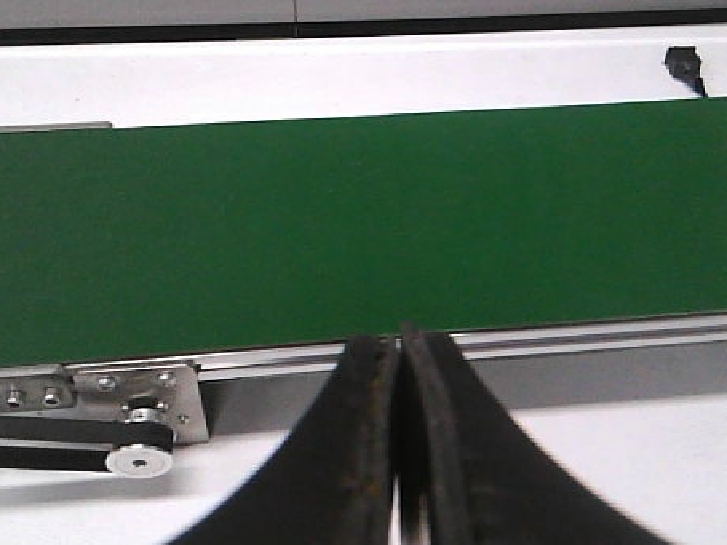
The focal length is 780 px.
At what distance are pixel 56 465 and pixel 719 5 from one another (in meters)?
0.572

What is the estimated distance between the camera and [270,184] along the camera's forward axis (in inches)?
15.82

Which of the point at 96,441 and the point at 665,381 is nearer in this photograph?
the point at 96,441

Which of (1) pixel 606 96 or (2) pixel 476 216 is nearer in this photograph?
(2) pixel 476 216

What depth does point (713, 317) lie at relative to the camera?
352 millimetres

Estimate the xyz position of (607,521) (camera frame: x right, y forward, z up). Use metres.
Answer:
(0.021, 0.069, -0.021)

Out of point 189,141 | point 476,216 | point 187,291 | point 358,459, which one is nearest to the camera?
point 358,459

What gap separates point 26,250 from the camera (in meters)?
0.375

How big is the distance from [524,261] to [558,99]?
22.8 centimetres

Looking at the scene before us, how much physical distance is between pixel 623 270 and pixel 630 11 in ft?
1.080

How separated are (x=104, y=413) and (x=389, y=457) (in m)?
0.293

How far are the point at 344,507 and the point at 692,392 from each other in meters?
0.378

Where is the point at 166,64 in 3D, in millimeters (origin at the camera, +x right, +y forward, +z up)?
(-144, 573, 153)

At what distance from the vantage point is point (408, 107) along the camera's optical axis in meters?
0.547

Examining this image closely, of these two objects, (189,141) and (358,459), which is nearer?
(358,459)

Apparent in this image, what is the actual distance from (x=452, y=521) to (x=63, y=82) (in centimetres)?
55.8

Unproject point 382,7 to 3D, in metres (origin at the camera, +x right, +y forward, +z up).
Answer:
(0.015, 0.588, 0.204)

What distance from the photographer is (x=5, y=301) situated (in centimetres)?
35.6

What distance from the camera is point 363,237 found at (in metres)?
0.380

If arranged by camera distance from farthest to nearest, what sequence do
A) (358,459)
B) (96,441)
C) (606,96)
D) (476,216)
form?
(606,96)
(476,216)
(96,441)
(358,459)

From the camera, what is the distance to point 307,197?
15.60 inches

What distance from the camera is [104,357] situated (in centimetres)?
33.8

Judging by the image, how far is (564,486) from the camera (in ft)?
0.245
